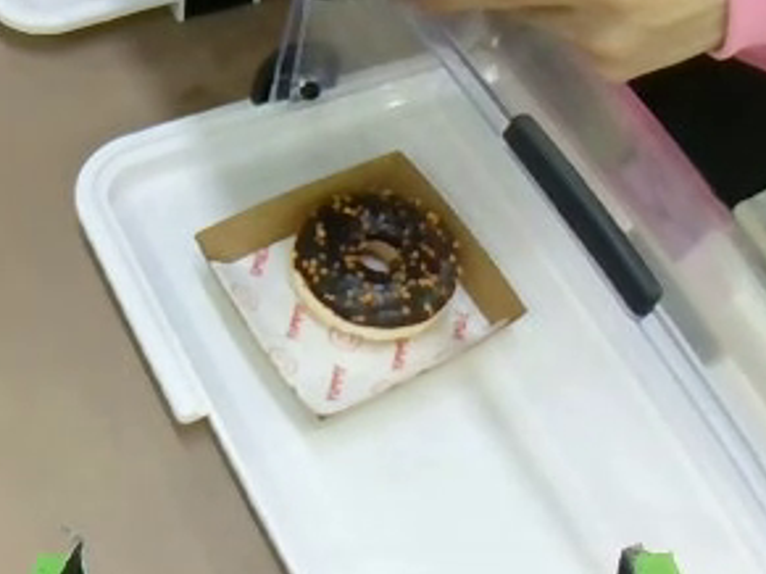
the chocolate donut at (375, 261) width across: 9.1 centimeters.
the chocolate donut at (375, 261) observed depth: 52.6 centimeters.
